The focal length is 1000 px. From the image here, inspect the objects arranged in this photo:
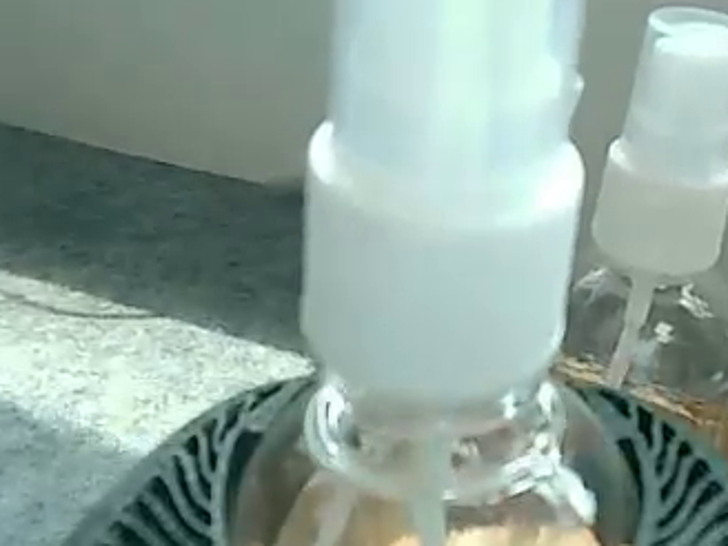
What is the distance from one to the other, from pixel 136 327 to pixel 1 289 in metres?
0.053

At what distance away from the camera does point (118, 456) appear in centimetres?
28.0

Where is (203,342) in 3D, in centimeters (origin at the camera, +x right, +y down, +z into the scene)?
(-5.0, 2.2, 32.7)

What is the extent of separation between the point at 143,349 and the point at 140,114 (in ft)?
0.513

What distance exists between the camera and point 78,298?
349 millimetres

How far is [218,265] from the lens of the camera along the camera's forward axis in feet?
1.214

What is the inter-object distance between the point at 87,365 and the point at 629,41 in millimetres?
205

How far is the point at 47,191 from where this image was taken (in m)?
0.420

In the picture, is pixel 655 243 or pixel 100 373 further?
pixel 100 373

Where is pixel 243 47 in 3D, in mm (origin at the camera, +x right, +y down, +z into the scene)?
(-49, -91, 408)

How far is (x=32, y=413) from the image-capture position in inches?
11.66

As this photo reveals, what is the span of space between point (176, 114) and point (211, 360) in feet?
0.512

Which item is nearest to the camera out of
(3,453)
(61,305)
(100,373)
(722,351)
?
(722,351)

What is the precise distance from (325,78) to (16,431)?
0.179 m

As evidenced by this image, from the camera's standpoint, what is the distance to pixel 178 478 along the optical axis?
0.101 metres

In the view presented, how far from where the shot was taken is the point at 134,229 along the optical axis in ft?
1.286

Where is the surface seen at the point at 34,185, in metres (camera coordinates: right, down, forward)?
(-0.132, -0.036, 0.424)

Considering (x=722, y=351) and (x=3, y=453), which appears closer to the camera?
(x=722, y=351)

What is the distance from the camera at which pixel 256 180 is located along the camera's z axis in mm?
434

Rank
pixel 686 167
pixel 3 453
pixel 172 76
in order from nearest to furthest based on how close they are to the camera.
pixel 686 167 → pixel 3 453 → pixel 172 76

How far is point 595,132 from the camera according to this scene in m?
0.355
